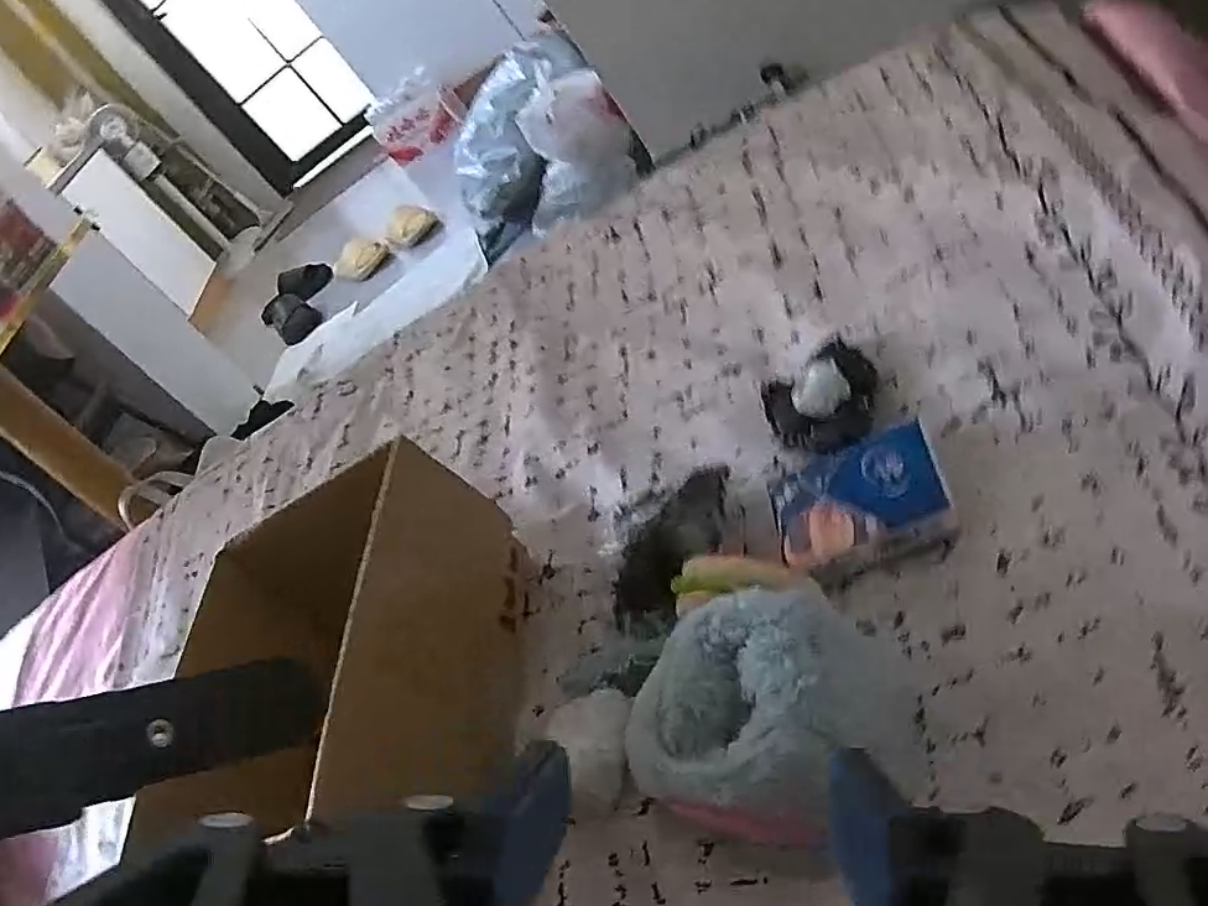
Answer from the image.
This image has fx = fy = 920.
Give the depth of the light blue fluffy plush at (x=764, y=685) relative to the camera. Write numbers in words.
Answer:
twenty-seven centimetres
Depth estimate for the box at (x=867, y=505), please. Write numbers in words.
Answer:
thirty-six centimetres
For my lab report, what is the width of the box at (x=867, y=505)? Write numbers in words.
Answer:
seven centimetres
